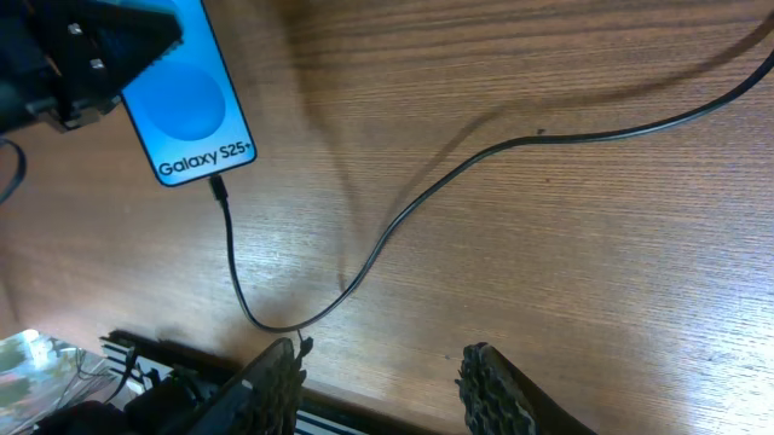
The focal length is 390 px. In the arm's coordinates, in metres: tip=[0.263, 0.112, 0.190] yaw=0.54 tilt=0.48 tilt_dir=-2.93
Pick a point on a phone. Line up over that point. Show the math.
Phone: pixel (182, 102)
Where the gripper would land: (516, 197)
Gap right in the picture ~ -0.229 m
Gap up in the picture ~ 0.061 m
Picture right, in the arm's axes = (cos(yaw), sin(yaw)) = (cos(0.54), sin(0.54)) = (0.858, 0.514)
Picture up, in the arm's axes = (-sin(yaw), cos(yaw)) = (-0.514, 0.858)
Move = gap right * picture right + gap up * picture up = -0.229 * (0.858, 0.514) + 0.061 * (-0.514, 0.858) = (-0.228, -0.065) m
New position = tip + move = (0.263, 0.112) + (-0.228, -0.065) = (0.035, 0.047) m
Length of the move = sqrt((-0.228)**2 + (-0.065)**2) = 0.237 m
Lined up before the move (within 0.02 m)? 0.237 >= 0.02, so no
